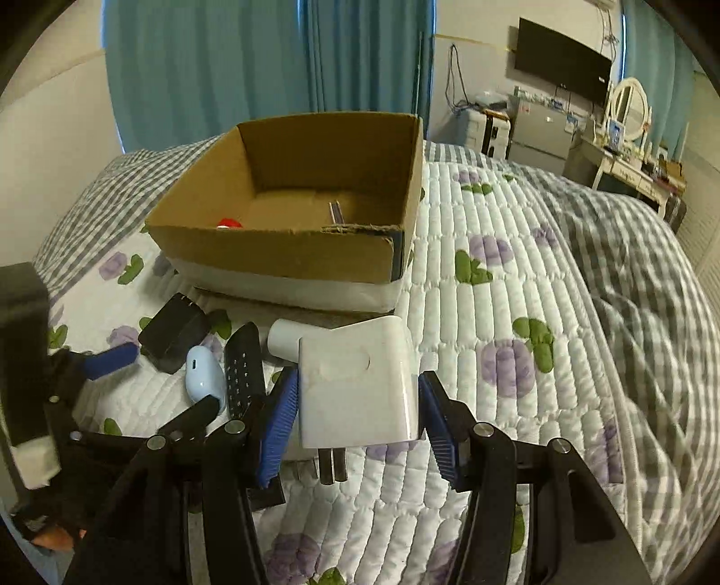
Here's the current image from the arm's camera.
### Who's closer to the camera, the surface at (157, 216) or the surface at (542, 400)?
(A) the surface at (157, 216)
(B) the surface at (542, 400)
B

### How far does the surface at (474, 180) lie from the point of view of this shot?
(A) 34.3 cm
(B) 64.8 cm
(C) 232.1 cm
(D) 122.7 cm
A

### From the camera's point of view, which is nearer: the surface at (267, 110) or the surface at (349, 212)?
(A) the surface at (267, 110)
(B) the surface at (349, 212)
B

### How far away from the viewer does the surface at (200, 129) sit?
(A) 95.9 cm
(B) 63.0 cm
A

